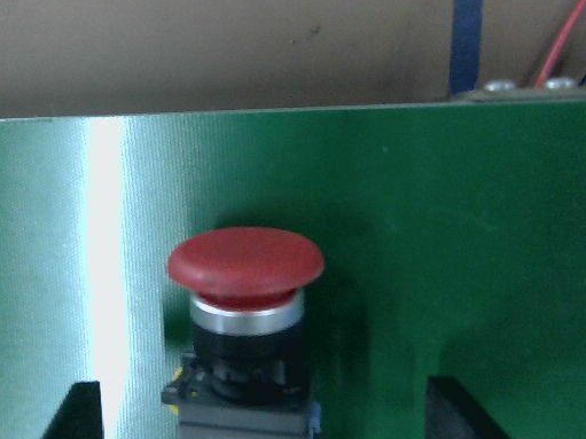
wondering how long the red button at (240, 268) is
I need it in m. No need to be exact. 0.04 m
